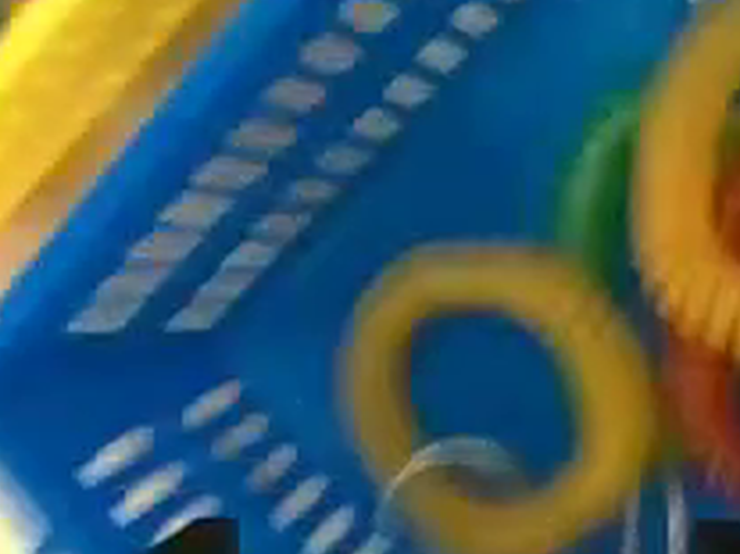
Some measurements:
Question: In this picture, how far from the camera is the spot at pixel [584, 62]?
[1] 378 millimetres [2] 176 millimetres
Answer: [2]

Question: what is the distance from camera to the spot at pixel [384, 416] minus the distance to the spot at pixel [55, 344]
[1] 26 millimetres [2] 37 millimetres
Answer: [1]

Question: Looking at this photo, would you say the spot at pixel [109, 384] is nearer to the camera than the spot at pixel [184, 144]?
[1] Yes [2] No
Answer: [2]

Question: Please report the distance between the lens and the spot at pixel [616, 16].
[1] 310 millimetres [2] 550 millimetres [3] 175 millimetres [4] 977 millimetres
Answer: [3]

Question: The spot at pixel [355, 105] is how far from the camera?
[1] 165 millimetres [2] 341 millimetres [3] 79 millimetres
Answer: [1]

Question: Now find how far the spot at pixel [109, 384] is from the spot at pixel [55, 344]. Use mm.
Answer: 15 millimetres.

